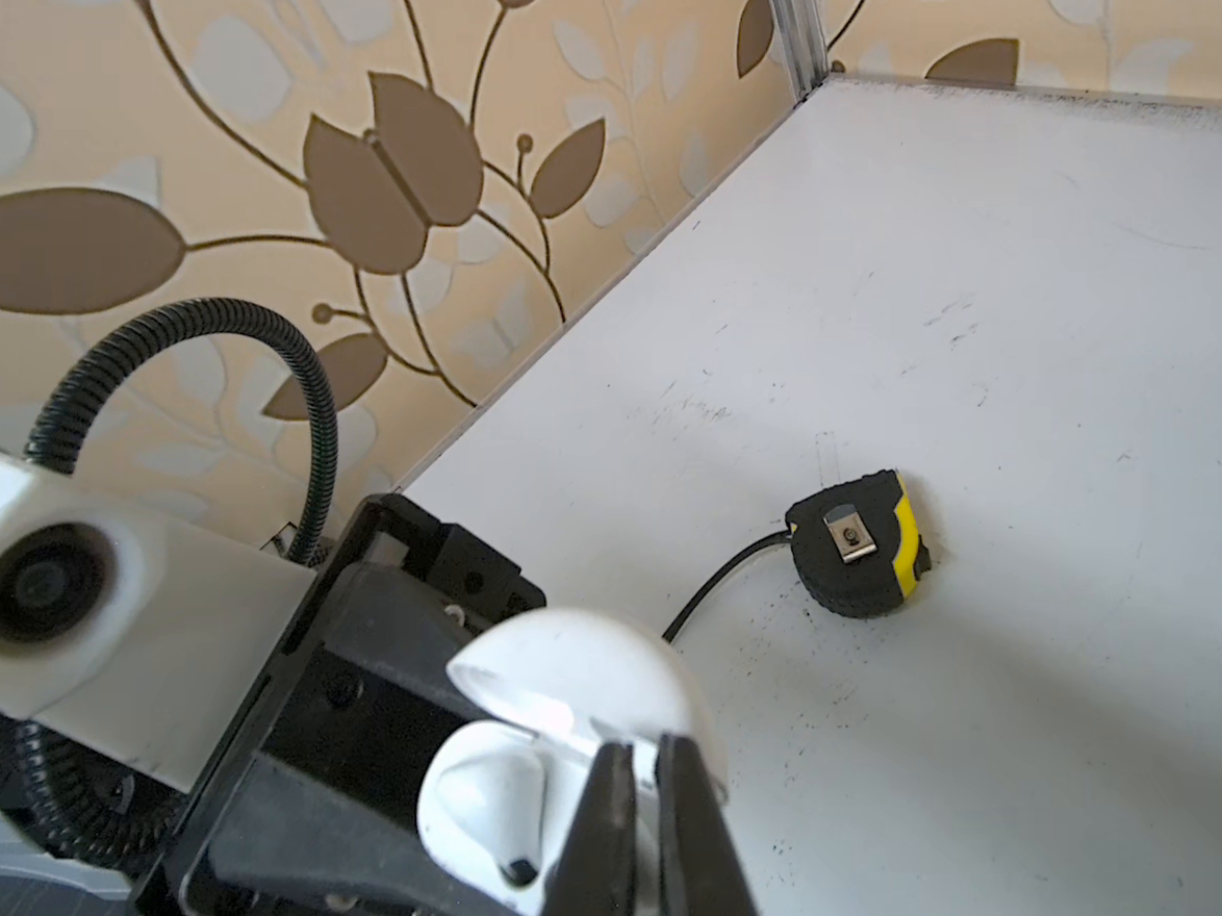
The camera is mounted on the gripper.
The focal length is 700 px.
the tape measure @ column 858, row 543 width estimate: 7 centimeters
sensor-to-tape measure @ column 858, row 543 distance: 38 centimeters
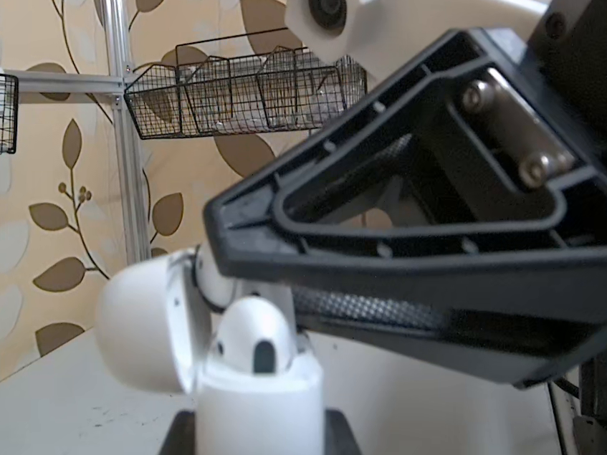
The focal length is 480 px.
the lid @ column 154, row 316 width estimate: 2 centimeters
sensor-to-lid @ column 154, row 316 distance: 8 centimeters
